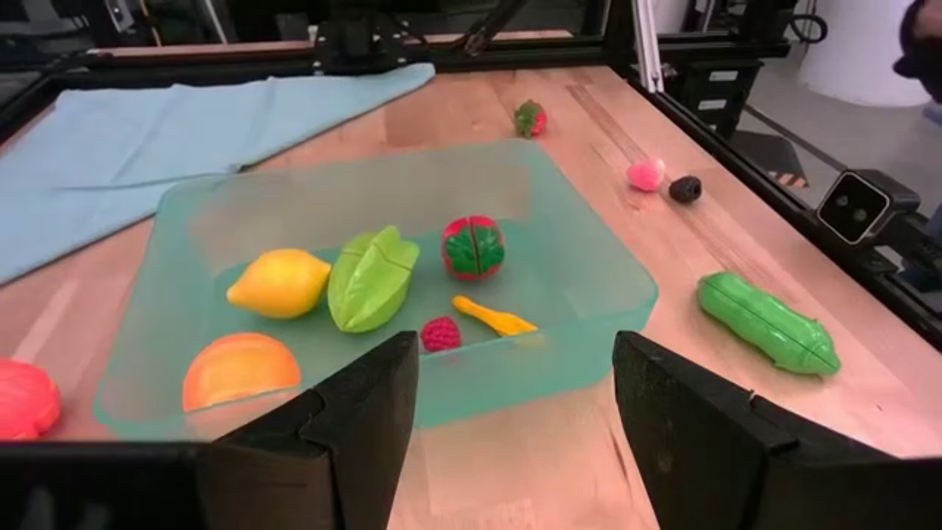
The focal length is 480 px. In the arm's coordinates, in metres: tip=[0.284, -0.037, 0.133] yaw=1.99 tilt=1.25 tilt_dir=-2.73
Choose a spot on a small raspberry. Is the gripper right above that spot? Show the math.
Small raspberry: at (439, 334)
Going straight down, the gripper lands: below the image
Offset right in the image ≈ -0.029 m
Offset up in the image ≈ 0.116 m
Image right, in the arm's axes = (cos(yaw), sin(yaw)) = (cos(1.99), sin(1.99)) = (-0.407, 0.913)
Image up, in the arm's axes = (-sin(yaw), cos(yaw)) = (-0.913, -0.407)
Move = offset right × image right + offset up × image up = -0.029 × (-0.407, 0.913) + 0.116 × (-0.913, -0.407) = (-0.094, -0.074) m
Target = tip + move = (0.284, -0.037) + (-0.094, -0.074) = (0.190, -0.111) m
Length of the move = √((-0.094)² + (-0.074)²) = 0.120 m
Lined up (within 0.02 m)? 0.120 ≥ 0.02, so no
